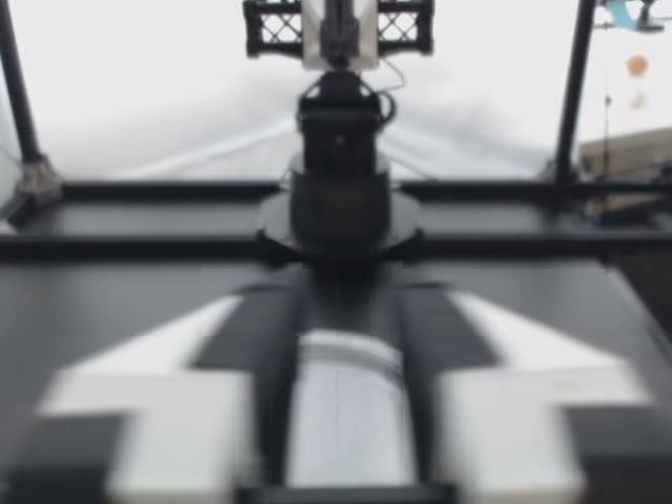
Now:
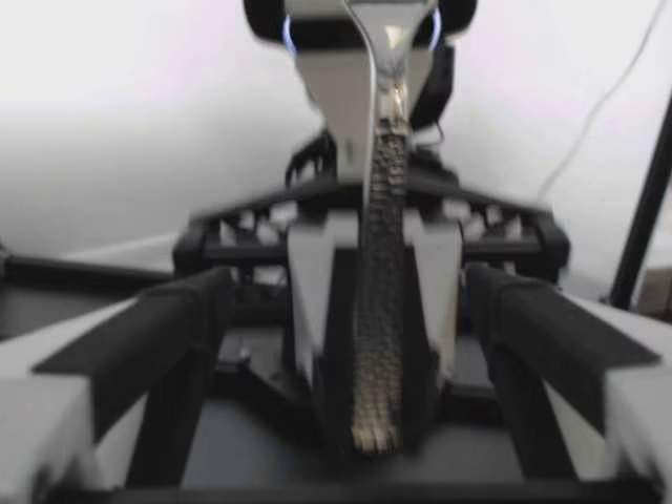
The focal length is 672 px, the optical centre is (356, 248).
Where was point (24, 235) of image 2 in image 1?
[70, 170]
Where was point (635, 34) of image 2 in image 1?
out of view
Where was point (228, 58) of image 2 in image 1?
out of view
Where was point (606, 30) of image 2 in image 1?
out of view
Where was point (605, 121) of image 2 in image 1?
out of view
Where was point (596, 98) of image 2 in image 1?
out of view
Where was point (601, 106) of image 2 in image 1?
out of view
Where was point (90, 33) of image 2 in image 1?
out of view
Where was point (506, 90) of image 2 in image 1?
out of view
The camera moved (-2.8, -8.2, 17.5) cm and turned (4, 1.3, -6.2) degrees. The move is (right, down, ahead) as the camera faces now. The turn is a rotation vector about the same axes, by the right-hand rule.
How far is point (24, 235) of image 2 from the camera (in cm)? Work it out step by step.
In image 1: (70, 170)
Lens distortion: small
With the camera's turn undone = (70, 170) rotated by (-4, -1.3, 6.2) degrees = (62, 185)
Disparity in y = 185 − 235 = -50 px
Pixels from centre = 185 − 248 = -63 px
Depth = (focal length × move down − pixels from centre × move ahead) / disparity = (672 × (-8.2) − (-63) × 17.5) / (-50) = (-5510.4 − (-1102.5)) / (-50) = -4407.9 / (-50) = 88.2 cm
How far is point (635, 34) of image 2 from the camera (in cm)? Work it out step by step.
In image 1: out of view, so can't triangulate
Depth by eye ≈ 79.7 cm
